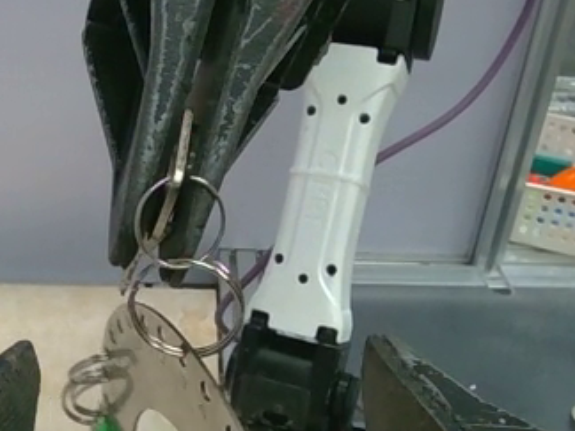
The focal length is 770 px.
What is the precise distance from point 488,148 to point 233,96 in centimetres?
71.0

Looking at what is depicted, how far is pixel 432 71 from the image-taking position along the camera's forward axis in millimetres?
779

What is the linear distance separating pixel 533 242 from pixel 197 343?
1.388 feet

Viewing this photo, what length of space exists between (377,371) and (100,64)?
103 millimetres

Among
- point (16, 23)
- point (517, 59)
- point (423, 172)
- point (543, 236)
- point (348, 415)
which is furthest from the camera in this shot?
point (543, 236)

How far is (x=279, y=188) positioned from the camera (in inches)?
32.56

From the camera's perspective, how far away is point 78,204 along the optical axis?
2.636 ft

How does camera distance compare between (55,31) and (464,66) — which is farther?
(464,66)

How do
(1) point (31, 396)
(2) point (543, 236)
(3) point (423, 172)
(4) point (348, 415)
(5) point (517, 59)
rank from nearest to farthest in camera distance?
1. (1) point (31, 396)
2. (4) point (348, 415)
3. (5) point (517, 59)
4. (3) point (423, 172)
5. (2) point (543, 236)

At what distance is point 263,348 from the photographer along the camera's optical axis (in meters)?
0.50

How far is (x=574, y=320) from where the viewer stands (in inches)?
31.82

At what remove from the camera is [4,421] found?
11.4 centimetres

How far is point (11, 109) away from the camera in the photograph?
74.3 centimetres

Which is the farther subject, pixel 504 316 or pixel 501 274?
pixel 501 274

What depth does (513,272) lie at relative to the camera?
874mm

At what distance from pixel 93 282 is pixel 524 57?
0.51 metres

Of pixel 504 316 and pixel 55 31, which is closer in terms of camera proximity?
pixel 55 31

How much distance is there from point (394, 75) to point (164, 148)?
37.6cm

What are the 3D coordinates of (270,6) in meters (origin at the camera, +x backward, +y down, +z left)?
(-0.150, -0.040, 0.004)

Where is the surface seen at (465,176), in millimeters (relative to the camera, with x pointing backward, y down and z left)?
(-839, -40, -185)

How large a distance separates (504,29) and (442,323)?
0.29 meters

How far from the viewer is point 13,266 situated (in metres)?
0.83

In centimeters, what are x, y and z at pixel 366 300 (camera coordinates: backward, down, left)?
(-80.5, 8.9, -7.9)
